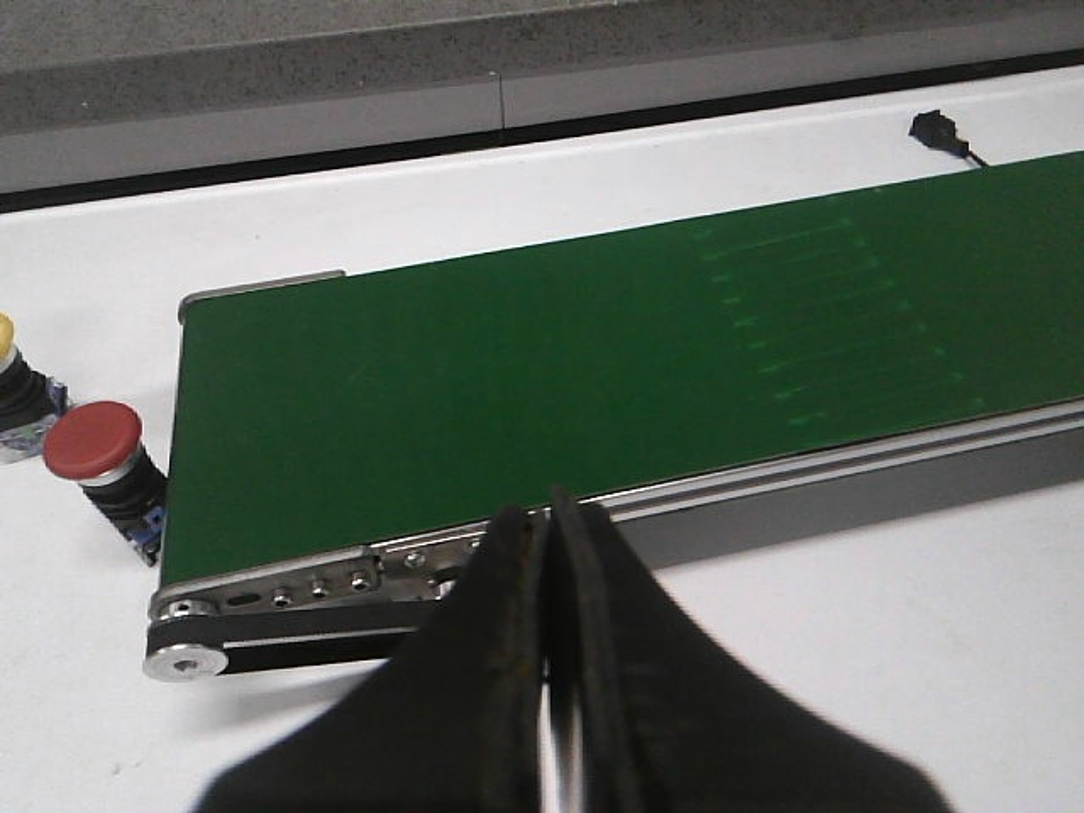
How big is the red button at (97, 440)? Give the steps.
Physical size ≈ 3.8 cm
Opposite edges: (44, 440), (139, 440)
Apparent size = 139 - 44 = 95 px
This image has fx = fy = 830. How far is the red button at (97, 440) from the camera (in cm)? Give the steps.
Depth = focal length * physical size / apparent size = 830 * 3.8 / 95 = 33.2 cm
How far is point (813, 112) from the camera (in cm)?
59.6
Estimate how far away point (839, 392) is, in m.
0.350
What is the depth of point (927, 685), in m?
0.339
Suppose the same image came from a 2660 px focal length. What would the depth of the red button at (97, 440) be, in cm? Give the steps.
Depth = focal length * physical size / apparent size = 2660 * 3.8 / 95 = 106.4 cm
